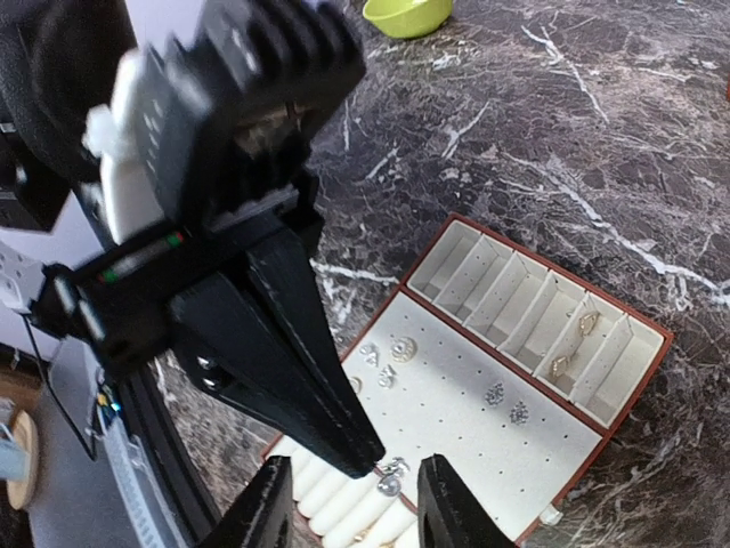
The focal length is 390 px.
Q1. Quick one: the spot at pixel (196, 491) or the spot at pixel (529, 458), which is farther out from the camera? Format: JSON
A1. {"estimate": "spot at pixel (196, 491)"}

Q2. Please report the distance between the lens and the spot at pixel (246, 127). I need it in inches. Format: JSON
A2. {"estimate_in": 2.4}

Q3. please estimate depth for the spot at pixel (444, 95)
I need it in inches. Format: JSON
A3. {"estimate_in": 13.2}

Q4. Quick one: depth of the spot at pixel (602, 433), in inches? Format: JSON
A4. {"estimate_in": 5.8}

Q5. Estimate the distance between the camera and the spot at pixel (230, 291). I need it in inches. Format: JSON
A5. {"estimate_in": 4.2}

Q6. The spot at pixel (78, 313) — depth, in inches? Format: JSON
A6. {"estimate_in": 3.7}

Q7. Any idea how far the spot at pixel (246, 127) is from the spot at pixel (444, 95), in inches? Format: JSON
A7. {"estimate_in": 12.9}

